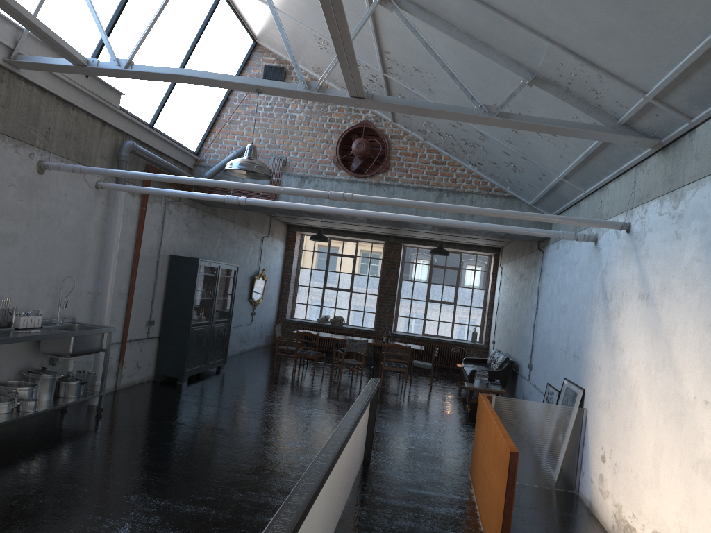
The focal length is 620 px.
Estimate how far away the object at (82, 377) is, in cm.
826.6
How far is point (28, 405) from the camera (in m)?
6.875
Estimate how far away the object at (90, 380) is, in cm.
824.8
